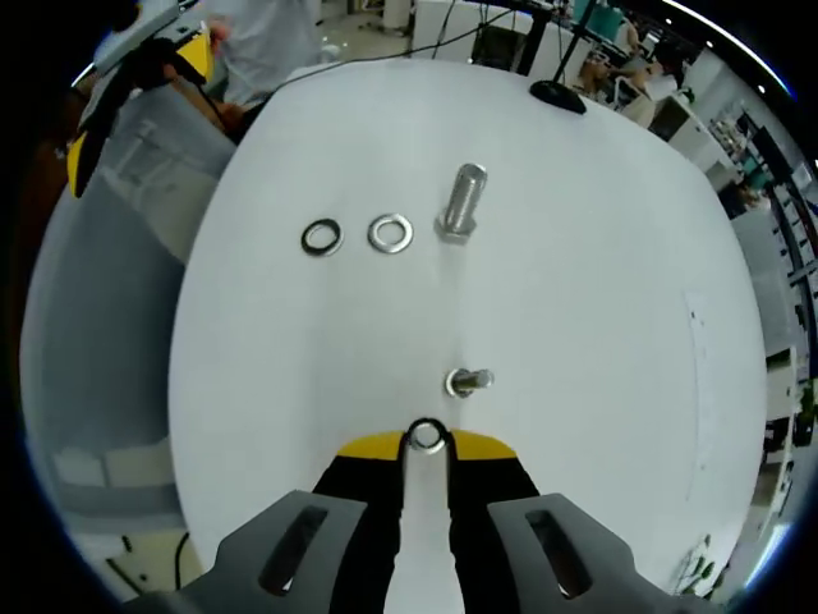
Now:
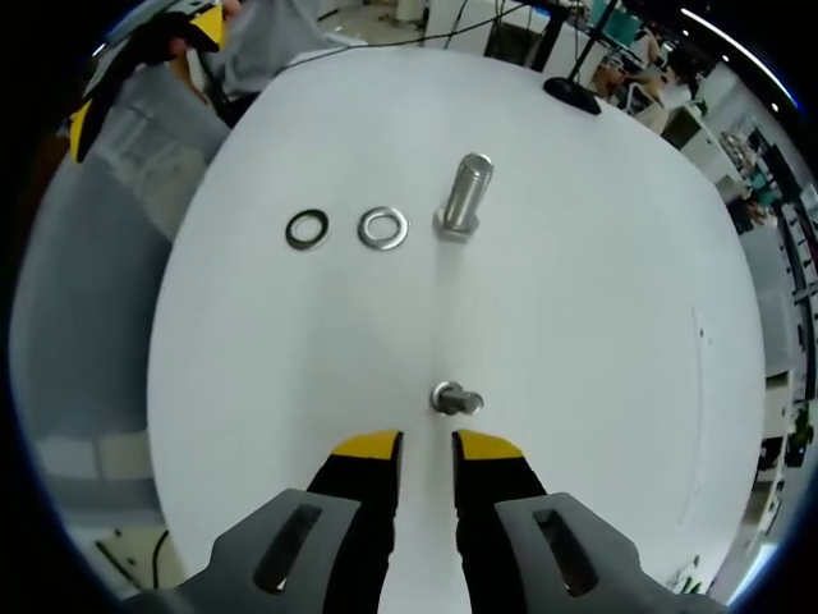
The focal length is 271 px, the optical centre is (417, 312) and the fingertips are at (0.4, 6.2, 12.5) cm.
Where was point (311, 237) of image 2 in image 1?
[325, 245]
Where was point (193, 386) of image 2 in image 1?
[214, 390]
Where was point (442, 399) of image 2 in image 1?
[454, 383]
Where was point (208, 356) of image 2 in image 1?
[229, 360]
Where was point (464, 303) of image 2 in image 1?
[467, 298]
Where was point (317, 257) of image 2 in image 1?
[330, 263]
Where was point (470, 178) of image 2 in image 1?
[467, 185]
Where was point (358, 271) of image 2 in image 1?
[368, 274]
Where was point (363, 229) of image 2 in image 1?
[372, 235]
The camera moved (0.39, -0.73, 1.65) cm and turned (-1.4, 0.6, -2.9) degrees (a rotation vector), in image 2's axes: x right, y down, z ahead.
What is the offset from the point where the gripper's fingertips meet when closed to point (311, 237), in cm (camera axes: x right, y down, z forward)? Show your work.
Match in image 1: (325, 245)
Lens distortion: too large to triangulate
Depth by eye ~ 17.8 cm
Right of the camera ~ -7.6 cm
Down from the camera ~ -5.3 cm
Offset = (right, down, depth) - fingertips = (-7.6, -5.3, 17.8) - (0.4, 6.2, 12.5) = (-8.0, -11.5, 5.3) cm
If I closed now, would that point be between the fingertips? no
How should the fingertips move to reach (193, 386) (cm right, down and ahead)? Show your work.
Match in image 1: (214, 390)
Lens distortion: too large to triangulate
Depth by eye ~ 14.2 cm
Right of the camera ~ -16.4 cm
Down from the camera ~ 5.4 cm
Offset = (right, down, depth) - fingertips = (-16.4, 5.4, 14.2) - (0.4, 6.2, 12.5) = (-16.8, -0.8, 1.7) cm
If I closed now, would that point be between the fingertips? no
